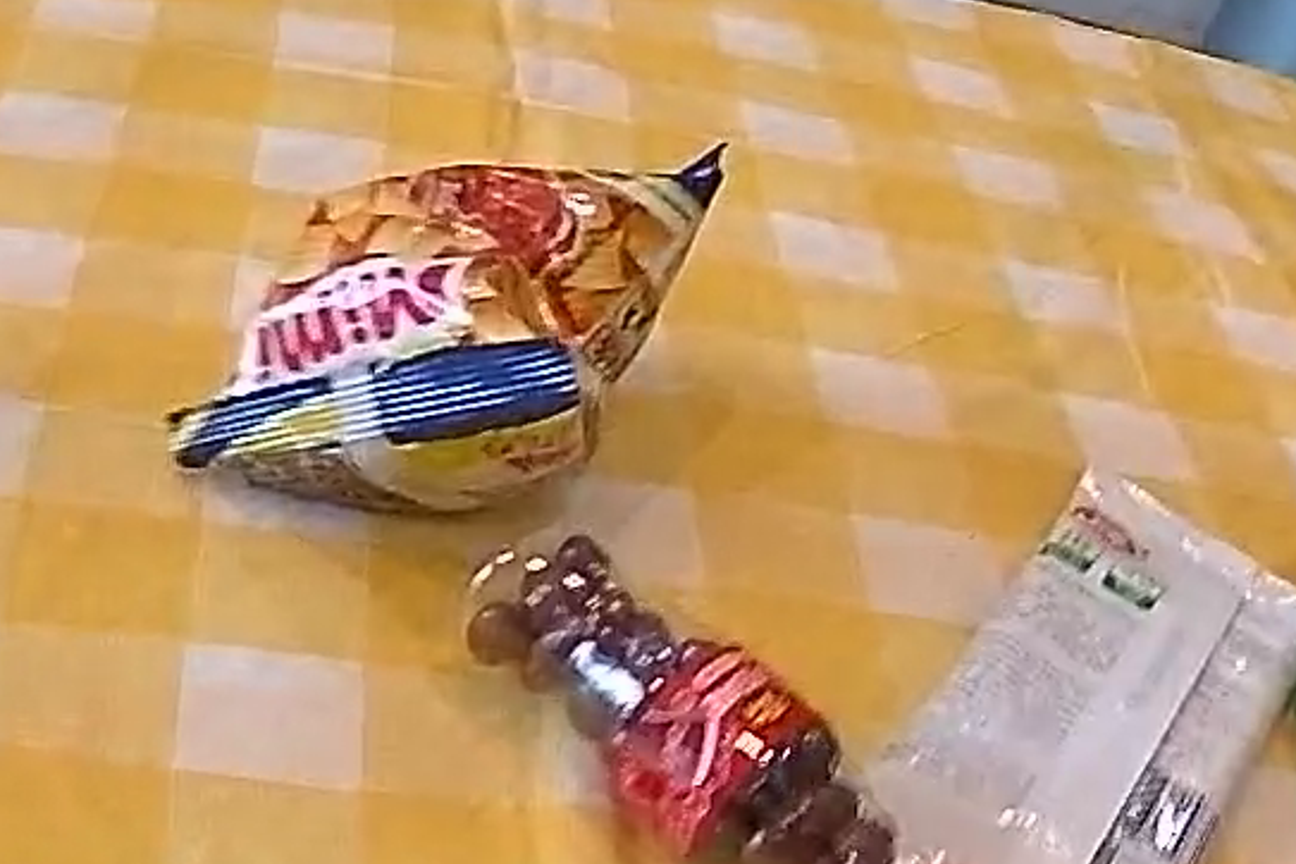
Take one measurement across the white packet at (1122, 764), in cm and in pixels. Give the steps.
True span ≈ 5.6 cm
Edges: (962, 654), (1217, 830)
Apparent span = √((1217 − 962)² + (830 − 654)²) = 310 px
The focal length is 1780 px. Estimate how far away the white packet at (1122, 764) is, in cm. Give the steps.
Depth = focal length × true span ÷ apparent span = 1780 × 5.6 ÷ 310 = 32.2 cm
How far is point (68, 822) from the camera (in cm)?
25.4
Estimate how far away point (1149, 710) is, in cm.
31.1
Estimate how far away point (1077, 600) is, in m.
0.332
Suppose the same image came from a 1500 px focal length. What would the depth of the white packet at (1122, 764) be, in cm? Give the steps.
Depth = focal length × true span ÷ apparent span = 1500 × 5.6 ÷ 310 = 27.1 cm
